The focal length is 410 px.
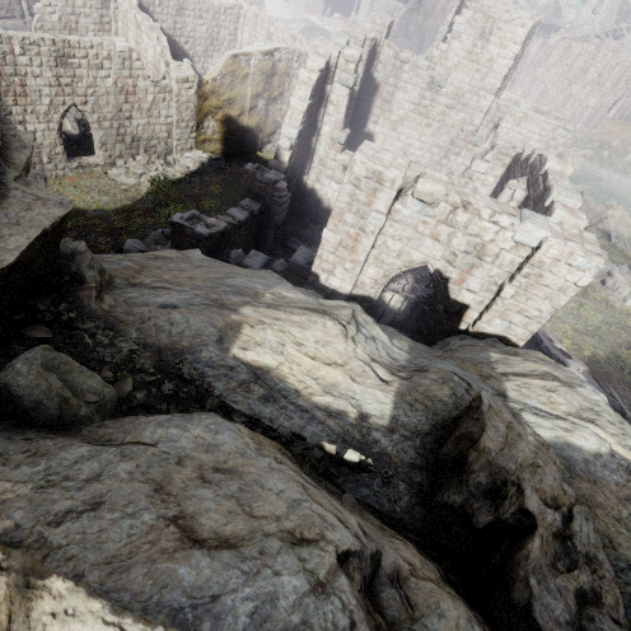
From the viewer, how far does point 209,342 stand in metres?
5.28

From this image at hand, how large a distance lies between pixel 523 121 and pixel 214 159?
70.7ft

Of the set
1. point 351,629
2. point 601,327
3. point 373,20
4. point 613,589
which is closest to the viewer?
point 351,629

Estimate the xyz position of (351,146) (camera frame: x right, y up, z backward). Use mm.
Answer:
(2482, 11919, -28807)

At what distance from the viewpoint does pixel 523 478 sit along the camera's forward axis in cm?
437

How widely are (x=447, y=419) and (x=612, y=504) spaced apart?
2188 millimetres

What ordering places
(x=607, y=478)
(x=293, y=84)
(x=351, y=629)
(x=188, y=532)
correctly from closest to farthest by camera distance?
(x=351, y=629), (x=188, y=532), (x=607, y=478), (x=293, y=84)

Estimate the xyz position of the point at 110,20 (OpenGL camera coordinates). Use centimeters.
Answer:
(-1344, 1921, -2552)

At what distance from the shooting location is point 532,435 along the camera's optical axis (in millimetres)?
5534

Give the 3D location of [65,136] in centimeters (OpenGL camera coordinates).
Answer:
(-1556, 1111, -2422)

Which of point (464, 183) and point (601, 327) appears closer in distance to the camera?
point (464, 183)

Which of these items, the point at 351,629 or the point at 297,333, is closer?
the point at 351,629

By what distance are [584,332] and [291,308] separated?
61.3 ft

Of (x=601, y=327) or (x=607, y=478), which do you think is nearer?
(x=607, y=478)

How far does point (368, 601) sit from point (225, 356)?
313cm

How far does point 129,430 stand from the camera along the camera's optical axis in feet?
11.6

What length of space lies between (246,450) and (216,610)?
1451mm

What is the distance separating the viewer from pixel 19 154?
538 cm

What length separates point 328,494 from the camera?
3.87 m

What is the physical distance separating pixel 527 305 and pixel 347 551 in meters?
9.09

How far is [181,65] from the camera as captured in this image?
2164 centimetres

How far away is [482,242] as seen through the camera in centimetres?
1003

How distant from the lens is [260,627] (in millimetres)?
2220
